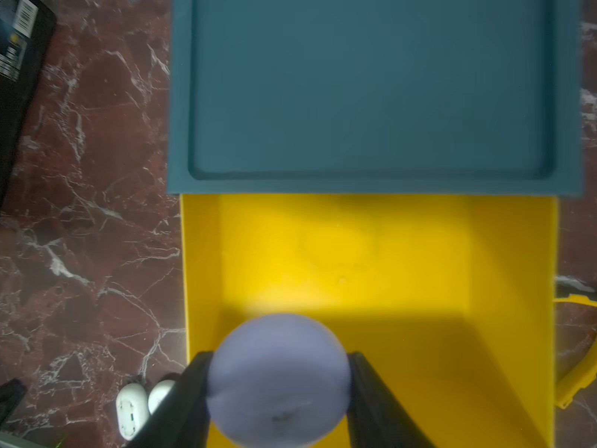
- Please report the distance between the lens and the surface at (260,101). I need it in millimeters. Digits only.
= 122
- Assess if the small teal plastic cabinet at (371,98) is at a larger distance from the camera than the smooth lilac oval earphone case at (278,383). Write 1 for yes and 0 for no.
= 1
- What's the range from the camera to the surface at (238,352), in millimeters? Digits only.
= 85
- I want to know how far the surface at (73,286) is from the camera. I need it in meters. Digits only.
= 0.348
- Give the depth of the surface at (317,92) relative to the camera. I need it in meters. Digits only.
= 0.122
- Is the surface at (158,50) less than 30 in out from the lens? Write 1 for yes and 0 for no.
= 1
